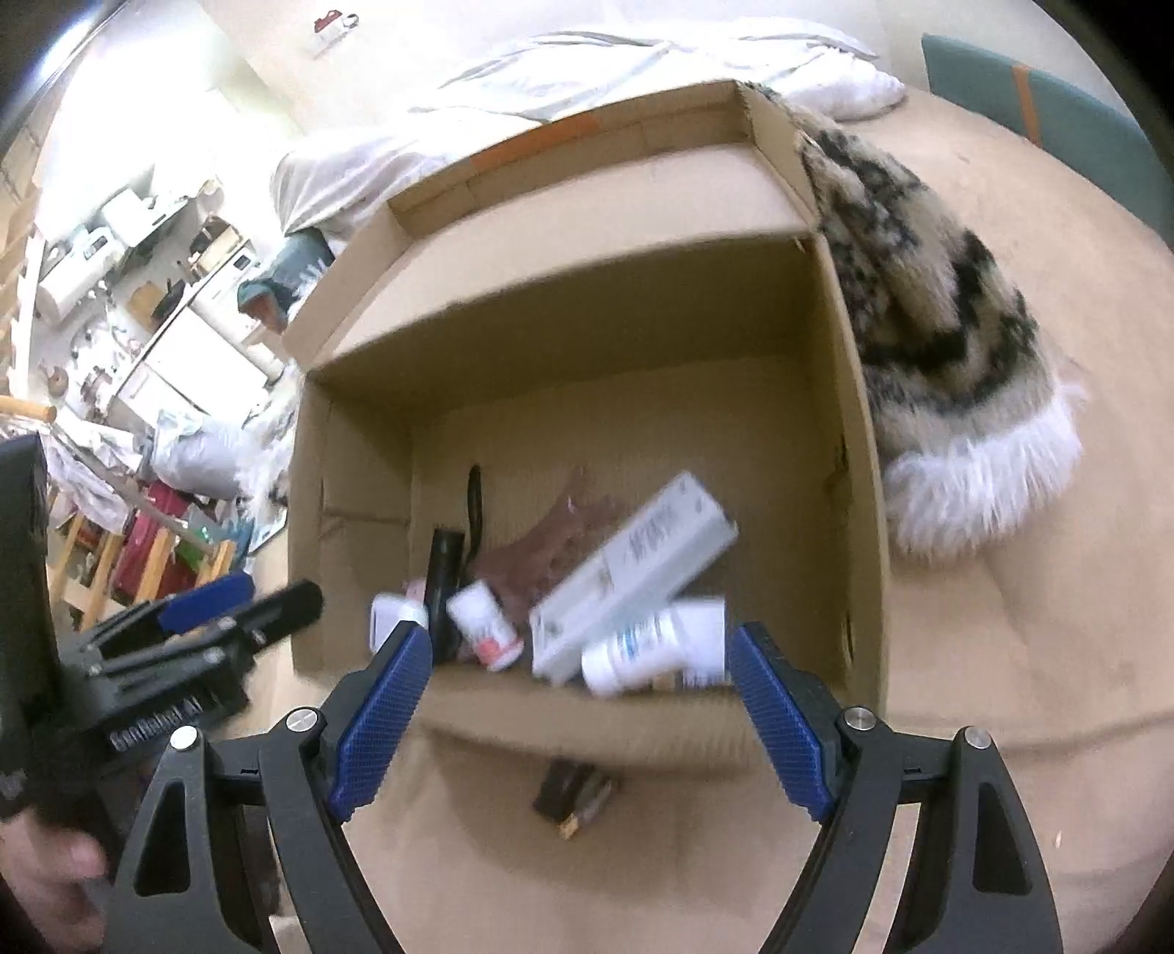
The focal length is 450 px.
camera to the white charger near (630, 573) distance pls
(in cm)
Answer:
Roughly 20.6 centimetres.
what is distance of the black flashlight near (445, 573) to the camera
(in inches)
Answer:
Close to 10.3 inches.
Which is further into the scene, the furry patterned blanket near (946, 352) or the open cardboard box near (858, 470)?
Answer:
The furry patterned blanket lies farther out.
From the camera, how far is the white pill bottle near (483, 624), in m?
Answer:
It's about 0.244 metres away.
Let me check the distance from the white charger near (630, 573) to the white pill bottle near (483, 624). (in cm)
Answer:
Estimated: 9.3 centimetres.
